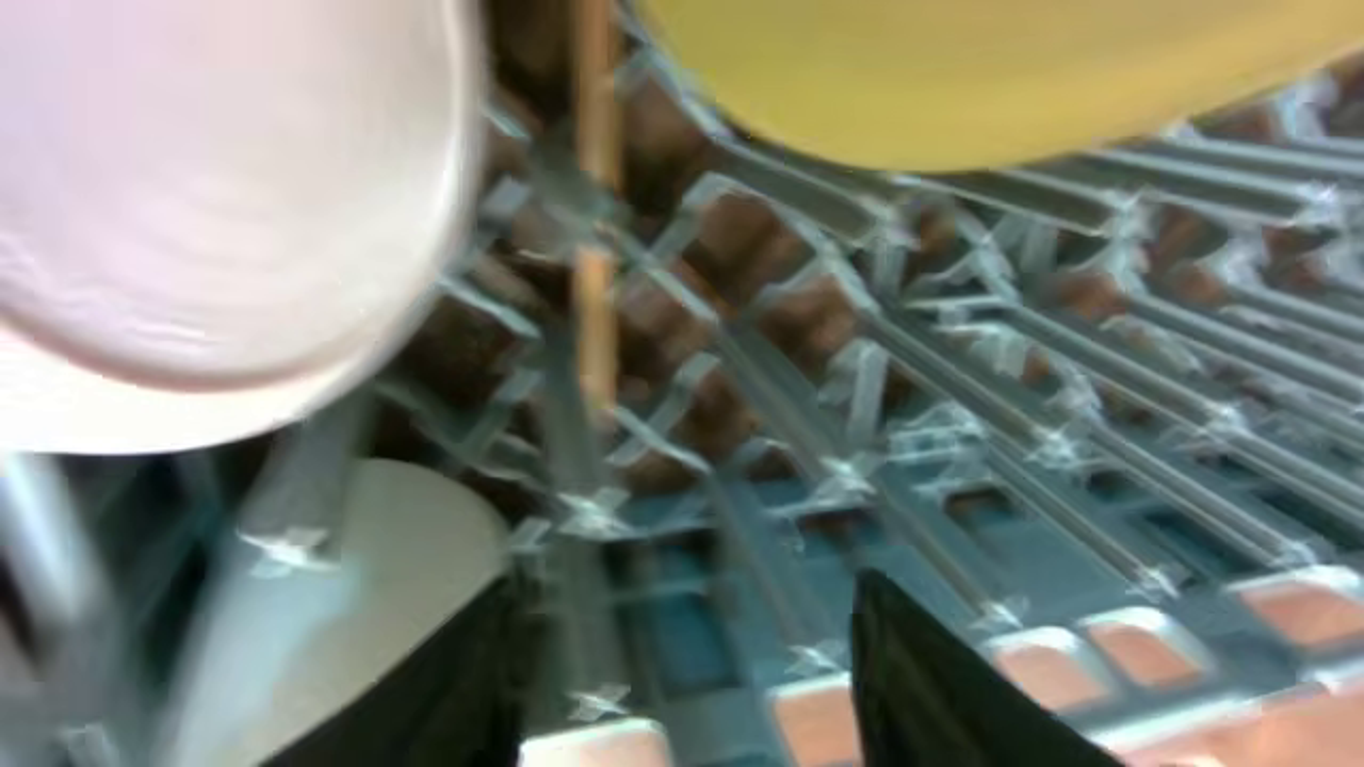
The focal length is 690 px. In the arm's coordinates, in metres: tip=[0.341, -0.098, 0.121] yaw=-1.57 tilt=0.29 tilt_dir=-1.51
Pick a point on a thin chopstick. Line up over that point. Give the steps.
Thin chopstick: at (597, 320)
Going straight down, the gripper lands at: (604, 455)
Error right in the picture ≈ 0.008 m
Error up in the picture ≈ 0.013 m
Picture right, in the arm's axes = (cos(yaw), sin(yaw)) = (cos(-1.57), sin(-1.57)) = (0.001, -1.000)
Picture up, in the arm's axes = (-sin(yaw), cos(yaw)) = (1.000, 0.001)
Move = error right * picture right + error up * picture up = 0.008 * (0.001, -1.000) + 0.013 * (1.000, 0.001) = (0.013, -0.008) m
Target = tip + move = (0.341, -0.098) + (0.013, -0.008) = (0.354, -0.106) m
Length of the move = sqrt(0.013^2 + (-0.008)^2) = 0.015 m
Lined up before the move (within 0.02 m)? 0.015 < 0.02, so yes
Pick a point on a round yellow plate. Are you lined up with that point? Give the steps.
Round yellow plate: at (1002, 77)
Going straight down, the gripper lands at: (604, 455)
Error right in the picture ≈ 0.039 m
Error up in the picture ≈ 0.070 m
Picture right, in the arm's axes = (cos(yaw), sin(yaw)) = (cos(-1.57), sin(-1.57)) = (0.001, -1.000)
Picture up, in the arm's axes = (-sin(yaw), cos(yaw)) = (1.000, 0.001)
Move = error right * picture right + error up * picture up = 0.039 * (0.001, -1.000) + 0.070 * (1.000, 0.001) = (0.070, -0.039) m
Target = tip + move = (0.341, -0.098) + (0.070, -0.039) = (0.411, -0.137) m
Length of the move = sqrt(0.070^2 + (-0.039)^2) = 0.080 m
Lined up (within 0.02 m)? 0.080 >= 0.02, so no
